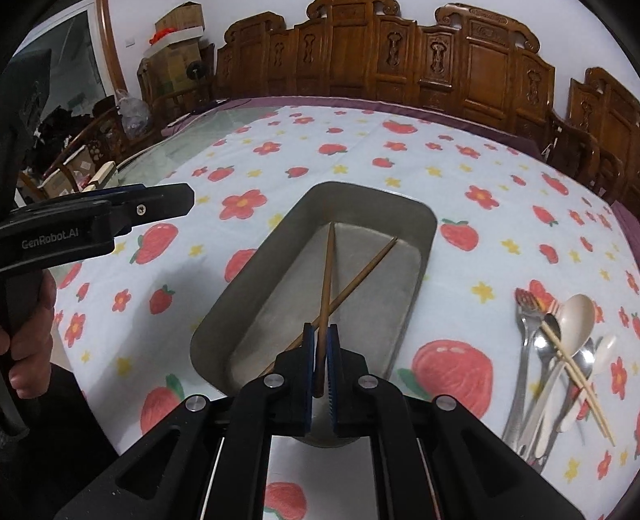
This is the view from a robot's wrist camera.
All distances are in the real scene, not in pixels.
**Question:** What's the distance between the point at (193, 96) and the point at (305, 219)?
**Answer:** 1.806 m.

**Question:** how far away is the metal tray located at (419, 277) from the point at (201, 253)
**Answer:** 0.237 m.

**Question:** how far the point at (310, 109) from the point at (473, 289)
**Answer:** 0.639 m.

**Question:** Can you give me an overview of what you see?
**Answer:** I see a table covered with a white cloth printed with strawberries, flowers and stars, with a grey rectangular pan in the middle and a group of cutlery to the right. Carved wooden chairs stand behind the table, and a person's hand is at the left edge by a black RobotEra-like device.

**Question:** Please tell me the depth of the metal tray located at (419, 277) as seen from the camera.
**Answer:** 0.219 m.

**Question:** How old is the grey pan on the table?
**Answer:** I can't tell the pan's age from a photo.

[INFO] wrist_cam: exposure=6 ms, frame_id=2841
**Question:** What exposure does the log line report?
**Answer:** 6 ms

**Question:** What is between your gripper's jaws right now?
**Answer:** A wooden stick, like a chopstick

